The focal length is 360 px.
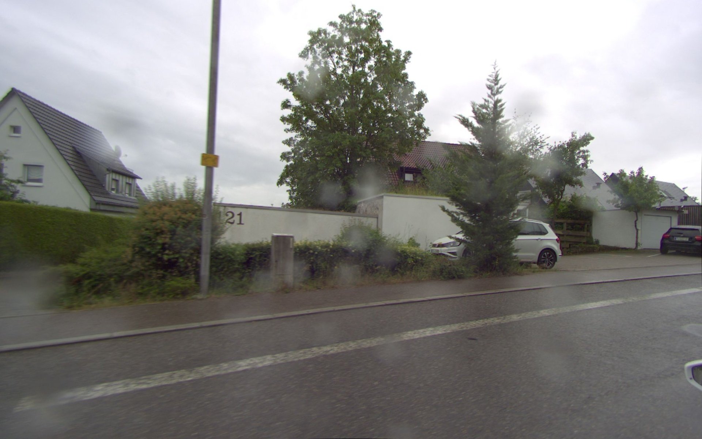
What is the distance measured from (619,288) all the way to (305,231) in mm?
9112

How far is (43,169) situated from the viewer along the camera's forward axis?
20866 millimetres

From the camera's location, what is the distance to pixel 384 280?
8.03 m

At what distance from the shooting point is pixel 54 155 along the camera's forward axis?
20.9m

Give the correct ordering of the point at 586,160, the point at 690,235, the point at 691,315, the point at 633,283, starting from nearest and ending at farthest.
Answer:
the point at 691,315
the point at 633,283
the point at 690,235
the point at 586,160

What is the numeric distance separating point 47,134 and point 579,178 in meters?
31.6

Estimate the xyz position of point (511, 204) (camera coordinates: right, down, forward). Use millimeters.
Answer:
(4212, -449, 9599)

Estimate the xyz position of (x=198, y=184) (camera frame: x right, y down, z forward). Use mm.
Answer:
(-2751, -632, 6373)

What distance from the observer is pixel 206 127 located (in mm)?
6077

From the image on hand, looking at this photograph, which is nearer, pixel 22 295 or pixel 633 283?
pixel 22 295

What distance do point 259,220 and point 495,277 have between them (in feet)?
25.3

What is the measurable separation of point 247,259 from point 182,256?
4.29 ft

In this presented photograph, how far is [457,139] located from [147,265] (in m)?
8.07

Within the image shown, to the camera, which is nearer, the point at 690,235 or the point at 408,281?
the point at 408,281

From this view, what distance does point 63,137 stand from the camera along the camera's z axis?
2230 cm

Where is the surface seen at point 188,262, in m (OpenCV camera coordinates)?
(-3.00, 0.71, 6.54)

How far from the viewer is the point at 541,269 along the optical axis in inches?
423

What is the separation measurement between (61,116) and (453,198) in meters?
26.9

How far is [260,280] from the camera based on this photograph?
7.05 m

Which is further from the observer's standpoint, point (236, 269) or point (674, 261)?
point (674, 261)

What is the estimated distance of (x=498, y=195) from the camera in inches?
357

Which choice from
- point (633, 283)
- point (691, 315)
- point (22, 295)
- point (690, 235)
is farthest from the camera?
point (690, 235)

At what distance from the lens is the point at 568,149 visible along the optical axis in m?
21.4
